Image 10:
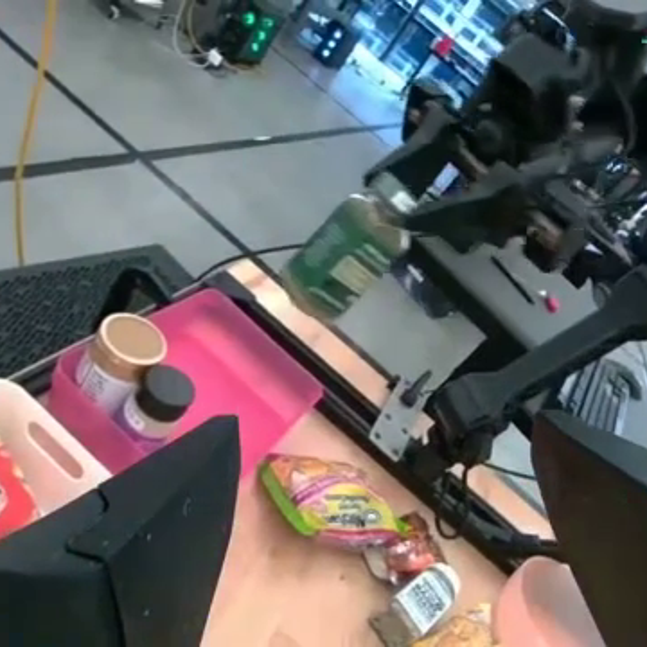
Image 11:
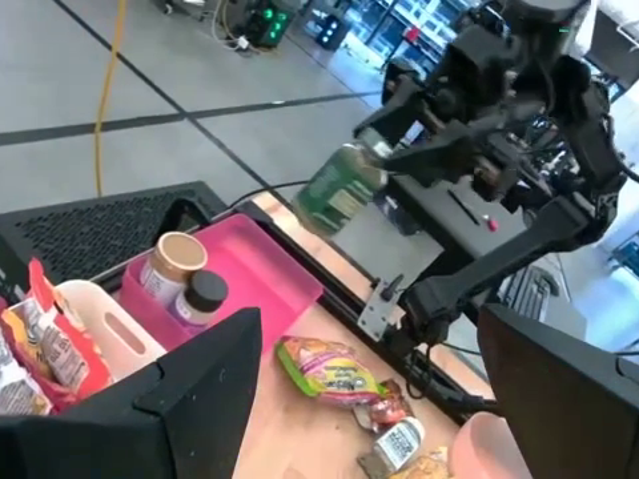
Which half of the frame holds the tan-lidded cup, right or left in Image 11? Left
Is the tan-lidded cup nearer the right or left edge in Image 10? Left
